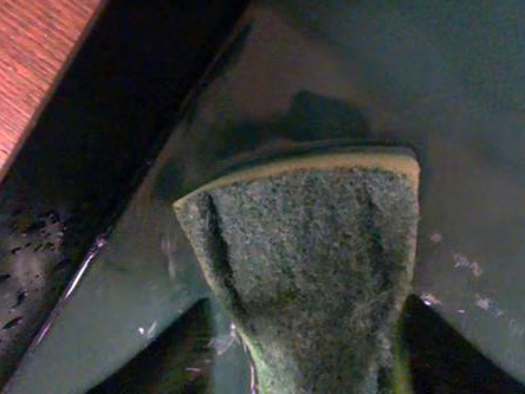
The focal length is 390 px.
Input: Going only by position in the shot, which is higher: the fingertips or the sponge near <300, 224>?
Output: The sponge near <300, 224>.
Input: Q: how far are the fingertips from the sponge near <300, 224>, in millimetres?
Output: 28mm.
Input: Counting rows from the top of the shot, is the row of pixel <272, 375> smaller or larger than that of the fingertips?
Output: Larger.
